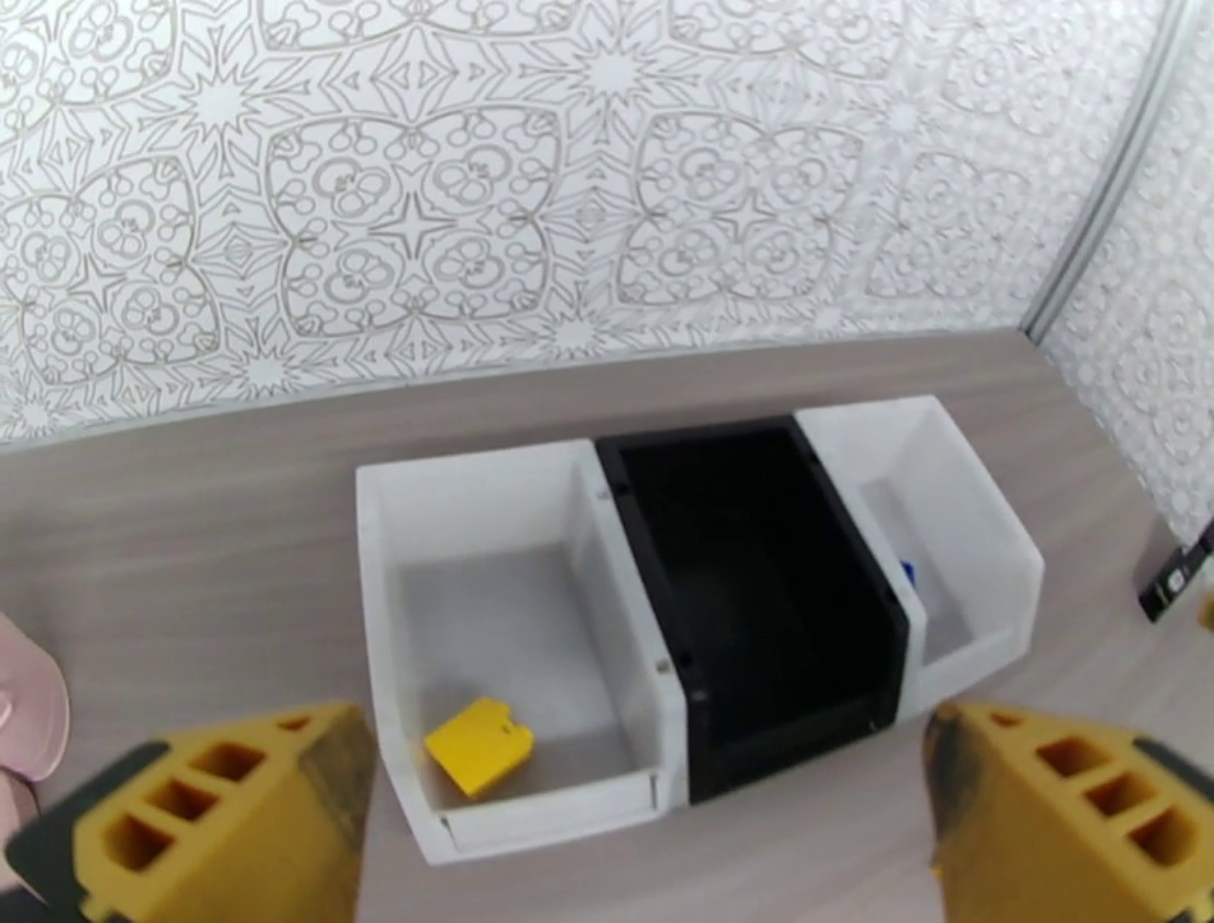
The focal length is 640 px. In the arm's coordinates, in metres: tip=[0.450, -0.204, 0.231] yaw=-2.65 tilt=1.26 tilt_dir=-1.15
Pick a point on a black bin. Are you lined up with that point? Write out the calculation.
Black bin: pixel (782, 620)
Going straight down, the gripper lands at: (548, 863)
Error right in the picture ≈ 0.127 m
Error up in the picture ≈ 0.143 m
Picture right, in the arm's axes = (cos(yaw), sin(yaw)) = (cos(-2.65), sin(-2.65)) = (-0.882, -0.472)
Picture up, in the arm's axes = (-sin(yaw), cos(yaw)) = (0.472, -0.882)
Move = error right * picture right + error up * picture up = 0.127 * (-0.882, -0.472) + 0.143 * (0.472, -0.882) = (-0.045, -0.186) m
Target = tip + move = (0.450, -0.204) + (-0.045, -0.186) = (0.405, -0.390) m
Length of the move = sqrt((-0.045)^2 + (-0.186)^2) = 0.191 m
Lined up (within 0.02 m)? 0.191 >= 0.02, so no
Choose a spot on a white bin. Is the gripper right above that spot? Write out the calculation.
White bin: pixel (924, 501)
Going straight down, the gripper lands at: (548, 863)
Error right in the picture ≈ 0.239 m
Error up in the picture ≈ 0.224 m
Picture right, in the arm's axes = (cos(yaw), sin(yaw)) = (cos(-2.65), sin(-2.65)) = (-0.882, -0.472)
Picture up, in the arm's axes = (-sin(yaw), cos(yaw)) = (0.472, -0.882)
Move = error right * picture right + error up * picture up = 0.239 * (-0.882, -0.472) + 0.224 * (0.472, -0.882) = (-0.105, -0.310) m
Target = tip + move = (0.450, -0.204) + (-0.105, -0.310) = (0.345, -0.514) m
Length of the move = sqrt((-0.105)^2 + (-0.310)^2) = 0.327 m
Lined up (within 0.02 m)? 0.327 >= 0.02, so no
